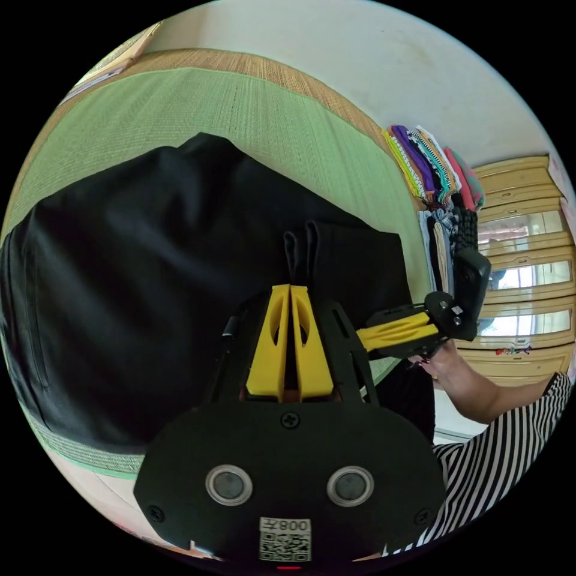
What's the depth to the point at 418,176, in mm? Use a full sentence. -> The point at 418,176 is at a depth of 583 mm.
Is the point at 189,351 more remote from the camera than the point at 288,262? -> No.
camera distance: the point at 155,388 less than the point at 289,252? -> Yes.
